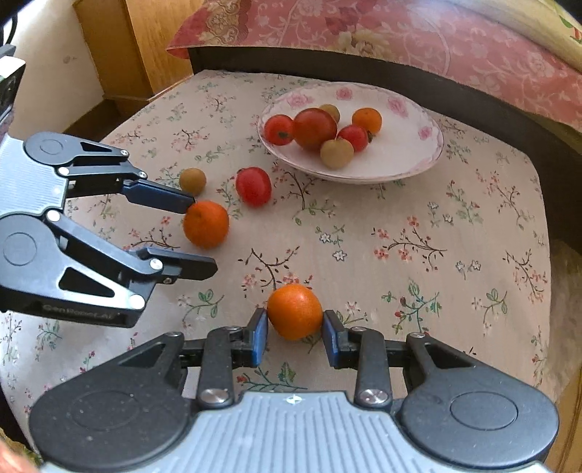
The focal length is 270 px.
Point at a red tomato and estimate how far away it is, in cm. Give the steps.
Position in the image: (253, 183)
Edges: (237, 191), (270, 182)
Apparent size = sqrt((270 - 237)^2 + (191 - 182)^2) = 34 px
Actual size ≈ 2.9 cm
Distance from the camera = focal length * actual size / apparent size = 270 * 2.9 / 34 = 23.0 cm
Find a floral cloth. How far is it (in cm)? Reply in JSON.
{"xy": [443, 251], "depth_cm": 19.0}
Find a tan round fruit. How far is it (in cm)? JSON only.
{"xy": [192, 179], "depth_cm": 22.9}
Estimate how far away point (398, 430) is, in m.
0.043
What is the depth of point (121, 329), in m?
0.176
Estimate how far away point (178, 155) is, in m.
0.281
